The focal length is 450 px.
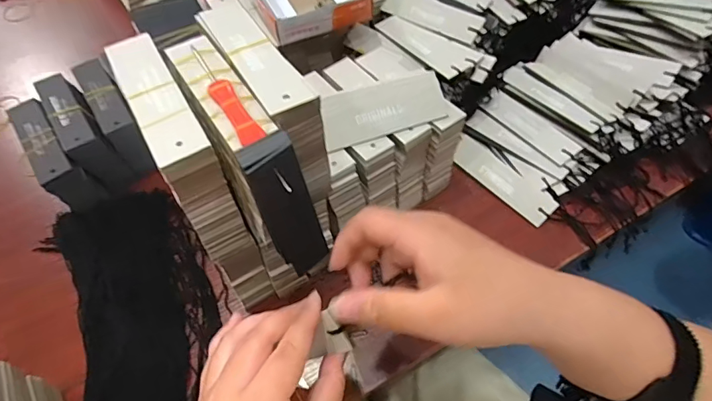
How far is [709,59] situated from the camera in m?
0.539

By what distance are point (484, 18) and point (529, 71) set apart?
3.85 inches

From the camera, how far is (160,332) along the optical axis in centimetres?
42.2

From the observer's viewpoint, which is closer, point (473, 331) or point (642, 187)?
point (473, 331)

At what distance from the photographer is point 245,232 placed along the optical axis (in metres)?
0.340

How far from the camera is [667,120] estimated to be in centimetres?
50.2

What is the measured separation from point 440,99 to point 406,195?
0.106 meters

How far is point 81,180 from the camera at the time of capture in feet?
1.520

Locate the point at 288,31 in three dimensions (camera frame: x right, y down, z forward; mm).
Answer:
(-70, -173, 462)

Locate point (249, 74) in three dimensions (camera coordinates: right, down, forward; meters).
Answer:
(-0.070, -0.083, 0.297)

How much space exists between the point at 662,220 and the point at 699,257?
12.8 centimetres

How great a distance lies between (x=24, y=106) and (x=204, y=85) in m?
0.313

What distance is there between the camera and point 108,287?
42.3cm

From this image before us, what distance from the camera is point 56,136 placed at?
462mm

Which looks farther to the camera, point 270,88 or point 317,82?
point 317,82

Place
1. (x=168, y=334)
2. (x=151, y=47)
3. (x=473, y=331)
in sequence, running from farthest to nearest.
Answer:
(x=168, y=334), (x=151, y=47), (x=473, y=331)

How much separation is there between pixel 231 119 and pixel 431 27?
1.079 feet

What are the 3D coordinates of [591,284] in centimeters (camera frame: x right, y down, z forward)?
(13.6, 4.9, 26.1)

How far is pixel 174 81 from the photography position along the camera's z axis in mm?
302

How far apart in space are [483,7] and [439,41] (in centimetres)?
11.5

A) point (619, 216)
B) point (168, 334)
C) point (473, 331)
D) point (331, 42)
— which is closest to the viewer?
point (473, 331)

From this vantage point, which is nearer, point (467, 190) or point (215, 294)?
point (215, 294)

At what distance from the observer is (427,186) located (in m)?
0.475
